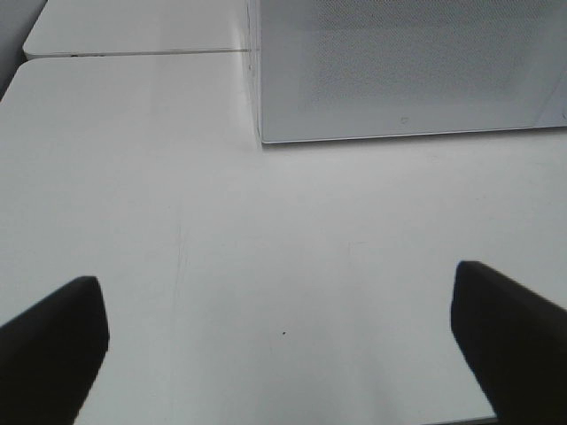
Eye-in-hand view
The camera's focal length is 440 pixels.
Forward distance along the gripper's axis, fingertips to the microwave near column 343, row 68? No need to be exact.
379 mm
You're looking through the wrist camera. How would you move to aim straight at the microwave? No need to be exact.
right: 71 mm, up: 31 mm
